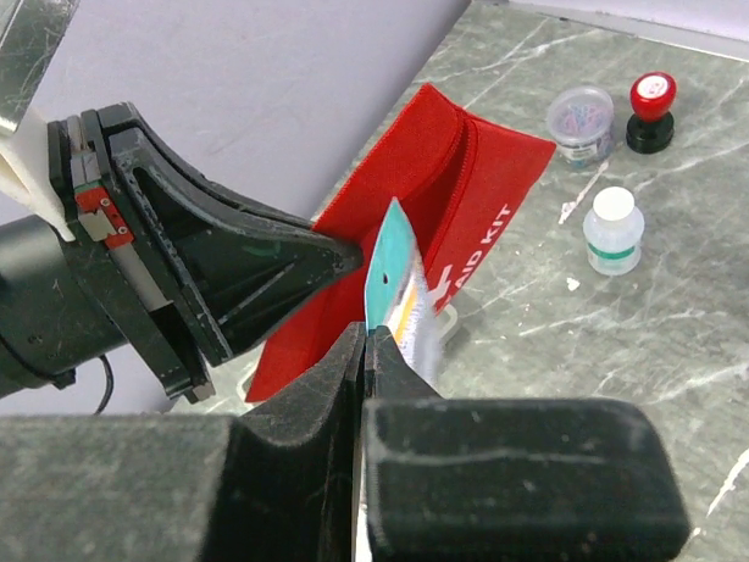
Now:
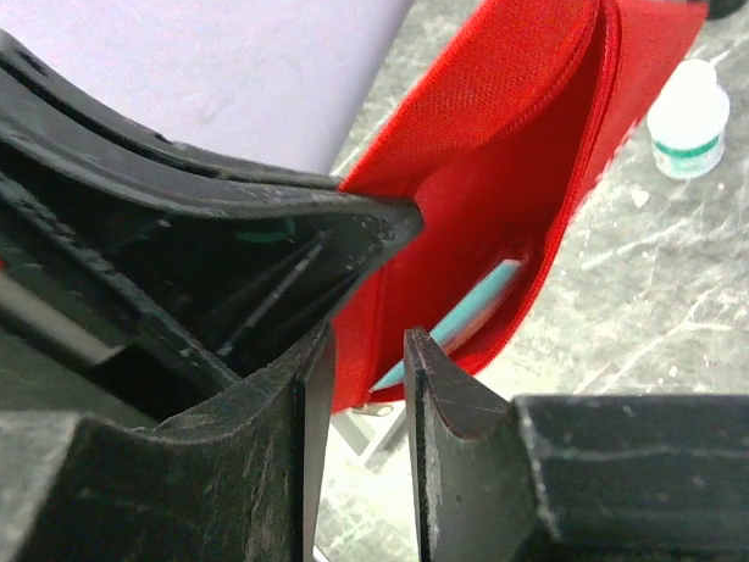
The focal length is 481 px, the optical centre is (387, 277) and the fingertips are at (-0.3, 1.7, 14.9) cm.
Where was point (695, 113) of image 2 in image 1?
[617, 226]
